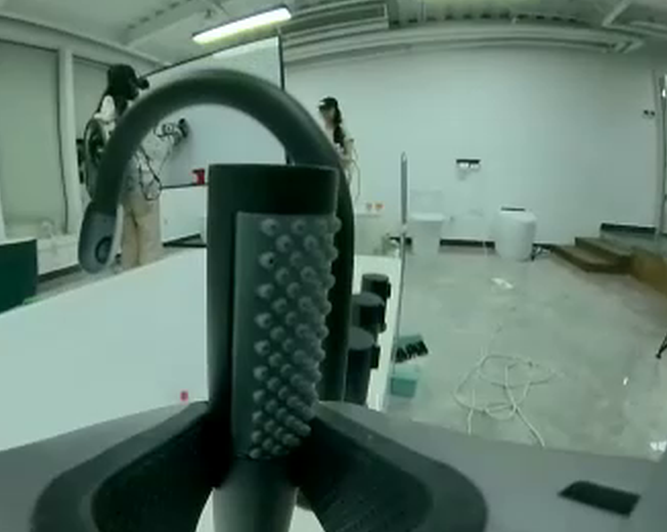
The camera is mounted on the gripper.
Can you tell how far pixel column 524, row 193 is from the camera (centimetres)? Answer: Approximately 466 cm.
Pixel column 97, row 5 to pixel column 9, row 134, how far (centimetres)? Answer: approx 198 cm
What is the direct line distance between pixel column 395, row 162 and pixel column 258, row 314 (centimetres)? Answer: Roughly 505 cm.
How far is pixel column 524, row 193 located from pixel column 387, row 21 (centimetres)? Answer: Just about 327 cm.
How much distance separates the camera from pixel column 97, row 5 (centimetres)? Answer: It's 231 cm away.
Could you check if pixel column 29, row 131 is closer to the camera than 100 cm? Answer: Nope
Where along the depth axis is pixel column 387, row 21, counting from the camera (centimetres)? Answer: Around 374 cm.
